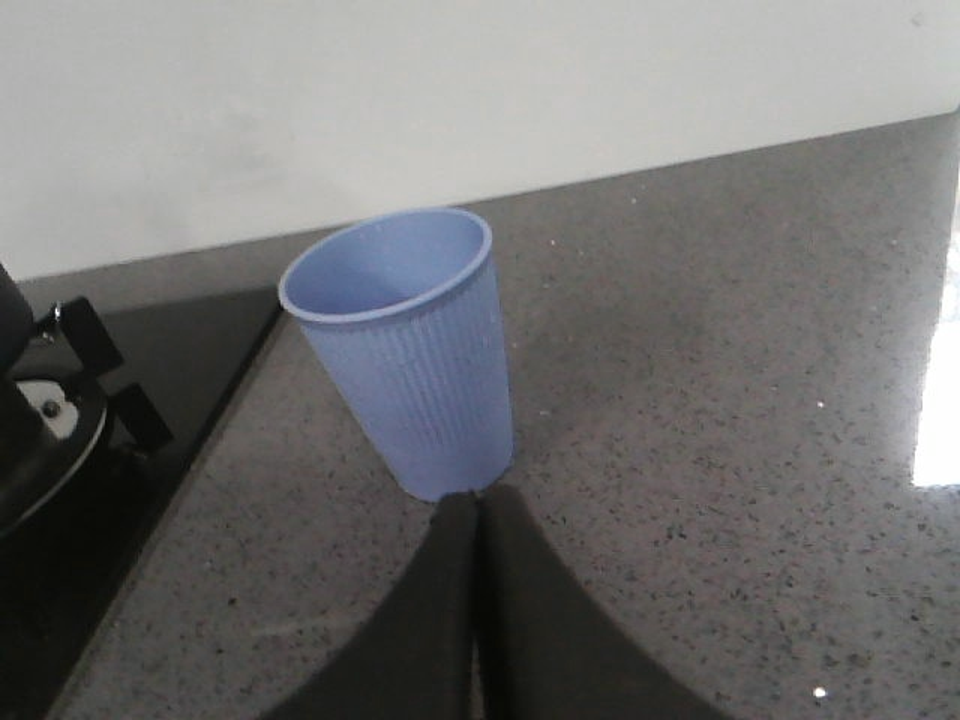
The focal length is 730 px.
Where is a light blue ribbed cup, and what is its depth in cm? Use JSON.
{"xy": [422, 413], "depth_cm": 27.4}
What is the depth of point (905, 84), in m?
0.50
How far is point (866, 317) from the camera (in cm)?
35.1
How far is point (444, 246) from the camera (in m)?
0.31
